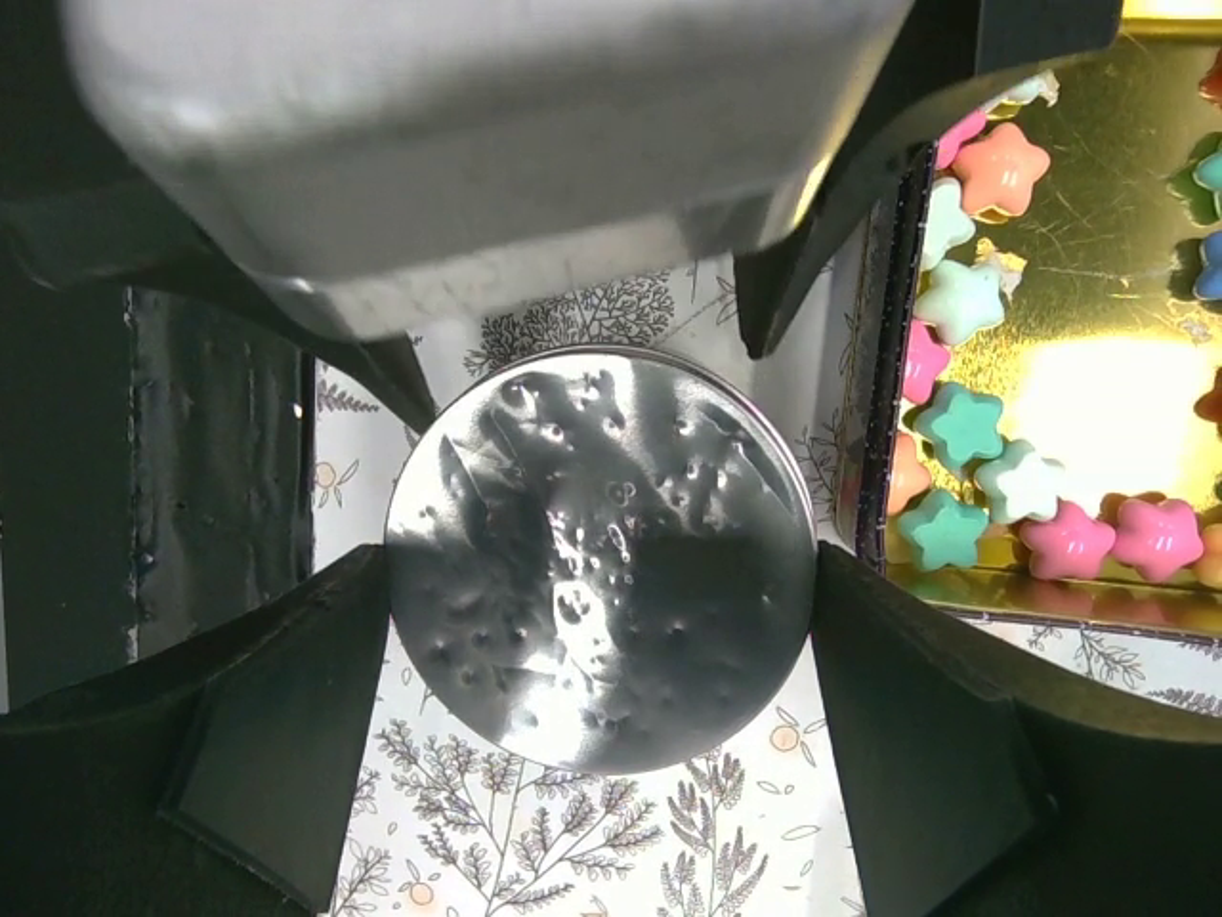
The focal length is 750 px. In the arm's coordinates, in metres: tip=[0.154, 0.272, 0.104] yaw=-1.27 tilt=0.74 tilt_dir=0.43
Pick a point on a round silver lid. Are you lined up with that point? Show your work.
Round silver lid: pixel (600, 526)
Going straight down, the gripper lands at: (604, 563)
Offset right in the image: about 0.001 m
Offset up in the image: about 0.011 m
Image right, in the arm's axes = (cos(yaw), sin(yaw)) = (cos(-1.27), sin(-1.27)) = (0.296, -0.955)
Image up, in the arm's axes = (-sin(yaw), cos(yaw)) = (0.955, 0.296)
Move = offset right * image right + offset up * image up = 0.001 * (0.296, -0.955) + 0.011 * (0.955, 0.296) = (0.011, 0.002) m
Target = tip + move = (0.154, 0.272) + (0.011, 0.002) = (0.165, 0.274) m
Length of the move = sqrt(0.011^2 + 0.002^2) = 0.011 m
Lined up (within 0.02 m)? 0.011 < 0.02, so yes
